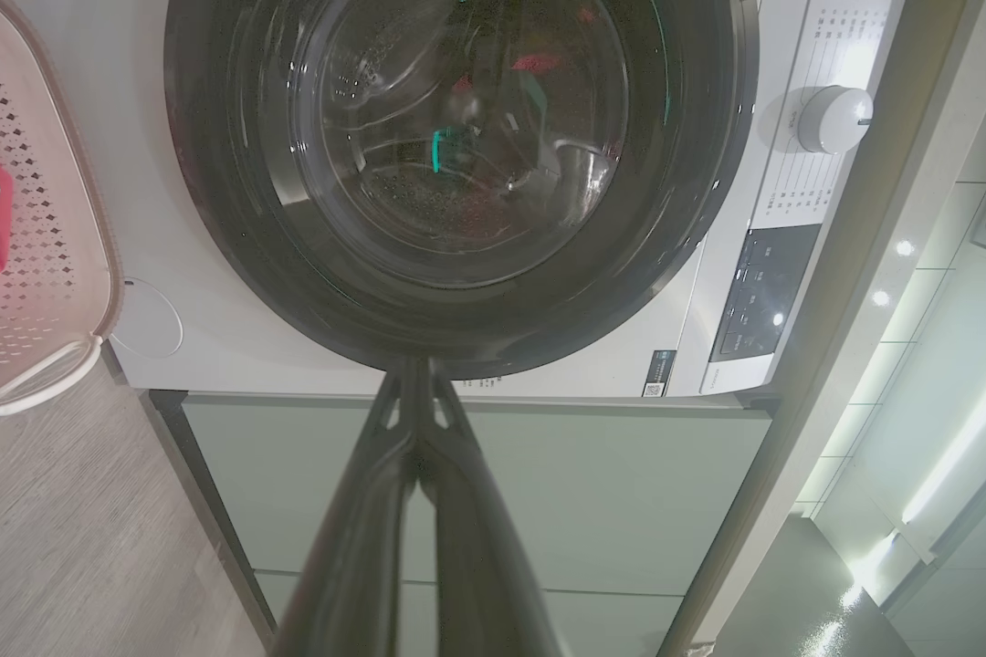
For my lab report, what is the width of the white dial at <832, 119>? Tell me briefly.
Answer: About 5.9 cm across.
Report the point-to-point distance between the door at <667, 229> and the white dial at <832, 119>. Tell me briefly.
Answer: 16.6 cm or so.
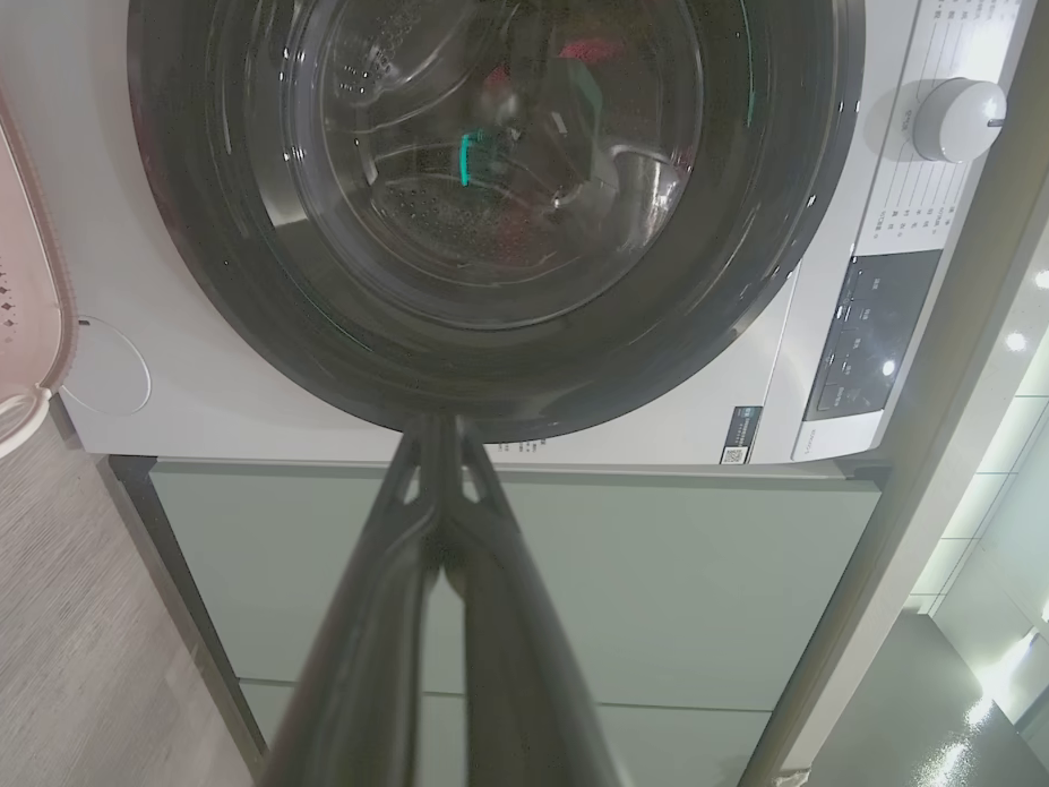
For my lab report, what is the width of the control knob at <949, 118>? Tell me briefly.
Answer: About 5.9 cm across.
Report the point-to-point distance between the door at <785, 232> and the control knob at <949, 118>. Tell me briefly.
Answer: 14.0 cm or so.
